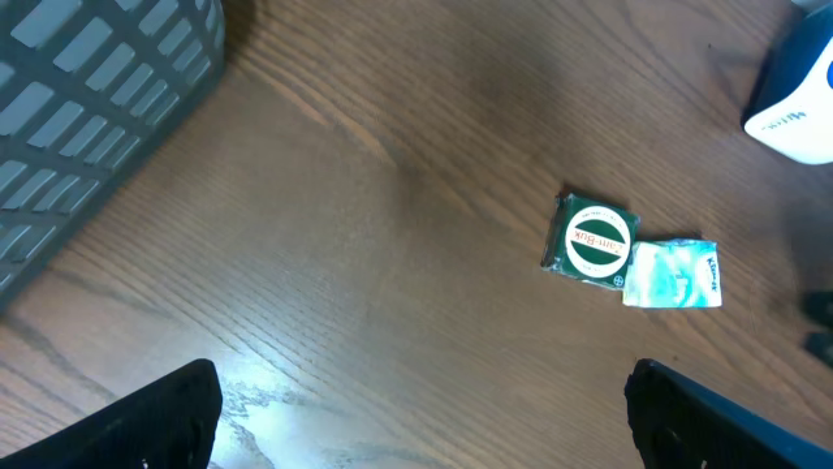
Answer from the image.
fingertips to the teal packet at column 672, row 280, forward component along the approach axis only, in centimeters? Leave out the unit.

21.3

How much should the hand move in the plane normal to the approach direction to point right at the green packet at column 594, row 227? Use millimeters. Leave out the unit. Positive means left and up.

(-137, -68)

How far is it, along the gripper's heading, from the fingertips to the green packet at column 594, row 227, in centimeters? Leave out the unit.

23.0

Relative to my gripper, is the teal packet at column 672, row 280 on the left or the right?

right

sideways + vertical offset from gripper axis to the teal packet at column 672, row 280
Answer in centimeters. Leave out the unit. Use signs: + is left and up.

(-20.0, -10.6)

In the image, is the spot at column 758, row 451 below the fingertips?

yes

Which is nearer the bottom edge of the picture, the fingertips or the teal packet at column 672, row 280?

the fingertips

